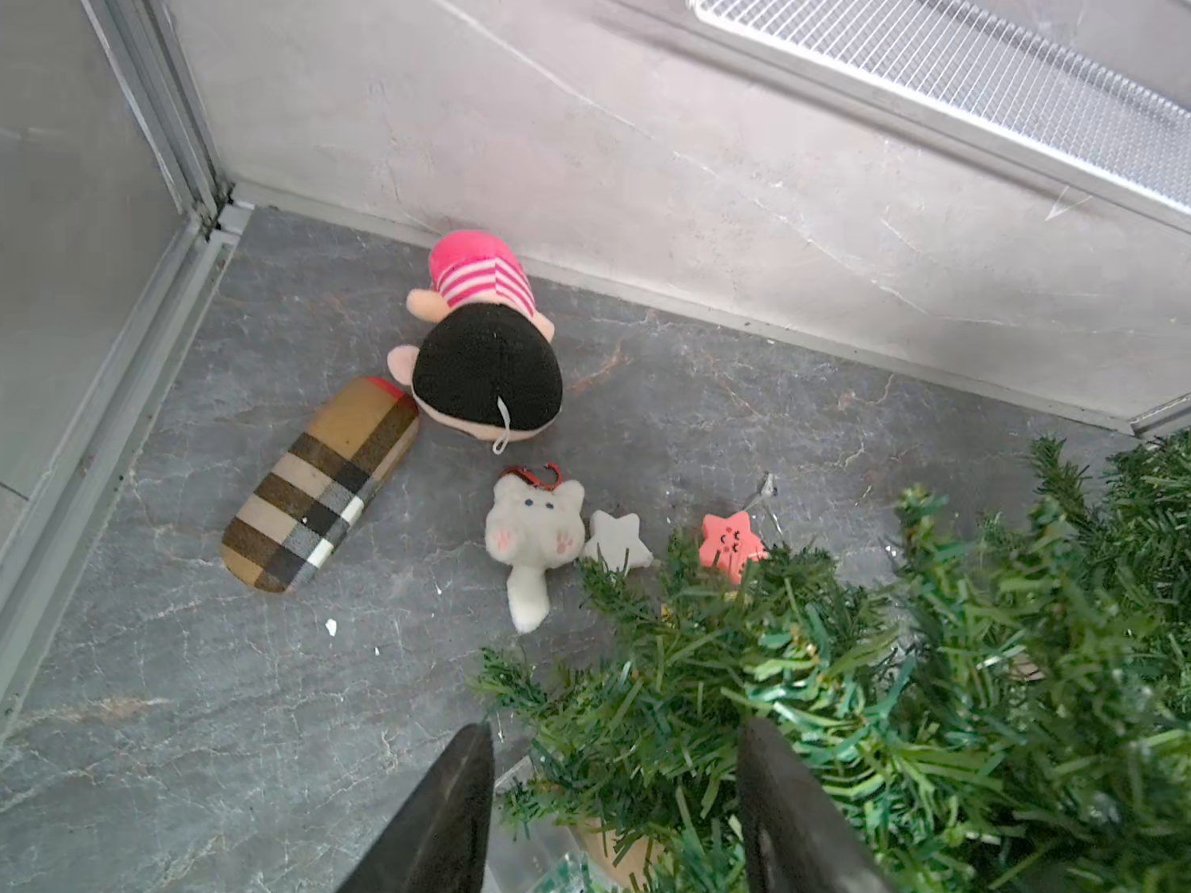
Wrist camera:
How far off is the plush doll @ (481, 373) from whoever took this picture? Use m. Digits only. 0.384
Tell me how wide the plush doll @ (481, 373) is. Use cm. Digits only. 14.5
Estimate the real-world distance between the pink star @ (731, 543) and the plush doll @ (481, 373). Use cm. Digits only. 24.3
